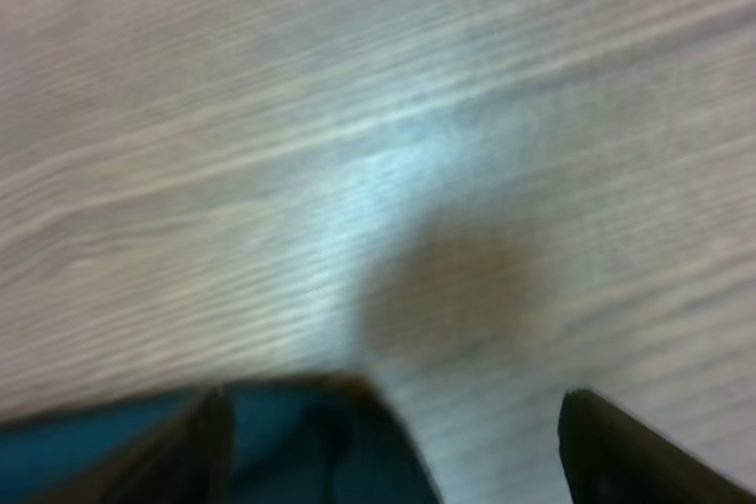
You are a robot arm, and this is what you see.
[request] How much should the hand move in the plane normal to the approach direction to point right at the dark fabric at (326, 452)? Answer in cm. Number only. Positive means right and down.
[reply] [-2.7, 8.4]
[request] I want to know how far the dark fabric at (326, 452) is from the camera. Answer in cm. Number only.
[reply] 18.8
